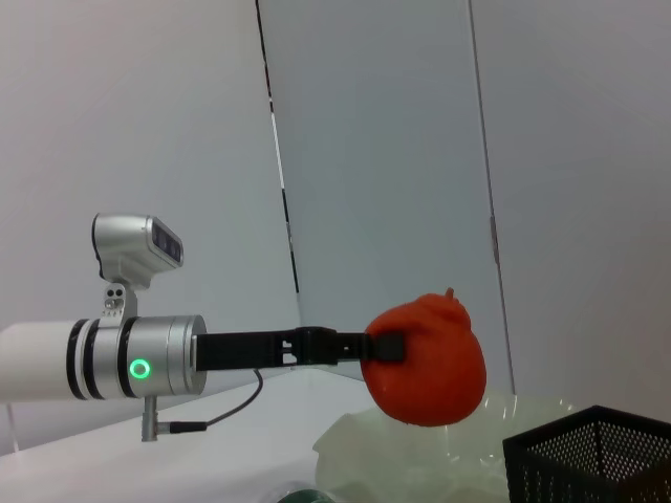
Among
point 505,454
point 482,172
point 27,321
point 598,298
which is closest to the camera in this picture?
point 505,454

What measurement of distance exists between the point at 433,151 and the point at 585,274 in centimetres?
21.7

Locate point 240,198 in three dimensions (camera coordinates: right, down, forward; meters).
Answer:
(-0.150, -0.080, 0.931)

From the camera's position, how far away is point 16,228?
0.787 metres

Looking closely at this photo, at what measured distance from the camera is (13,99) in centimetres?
78.2

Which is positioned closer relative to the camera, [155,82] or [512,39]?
[512,39]

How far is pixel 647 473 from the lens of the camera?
0.275 m

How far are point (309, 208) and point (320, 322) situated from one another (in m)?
0.170

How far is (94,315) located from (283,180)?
0.327 meters

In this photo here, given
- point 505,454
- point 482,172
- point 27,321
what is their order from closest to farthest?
point 505,454 → point 482,172 → point 27,321

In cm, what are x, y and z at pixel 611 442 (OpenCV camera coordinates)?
(14.9, 10.5, 35.5)

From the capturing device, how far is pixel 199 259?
0.900 m

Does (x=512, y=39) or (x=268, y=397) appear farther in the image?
(x=268, y=397)

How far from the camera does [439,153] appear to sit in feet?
2.227

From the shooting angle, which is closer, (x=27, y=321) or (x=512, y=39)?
(x=512, y=39)

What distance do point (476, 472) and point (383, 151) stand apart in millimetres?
381

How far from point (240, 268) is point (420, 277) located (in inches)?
12.22

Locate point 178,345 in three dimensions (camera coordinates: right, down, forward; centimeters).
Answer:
(-10.6, 6.0, 41.2)

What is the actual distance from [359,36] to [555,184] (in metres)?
0.326

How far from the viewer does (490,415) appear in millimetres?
569

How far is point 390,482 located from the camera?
0.527 metres

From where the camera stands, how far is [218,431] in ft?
2.434

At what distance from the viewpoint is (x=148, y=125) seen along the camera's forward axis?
2.834 feet
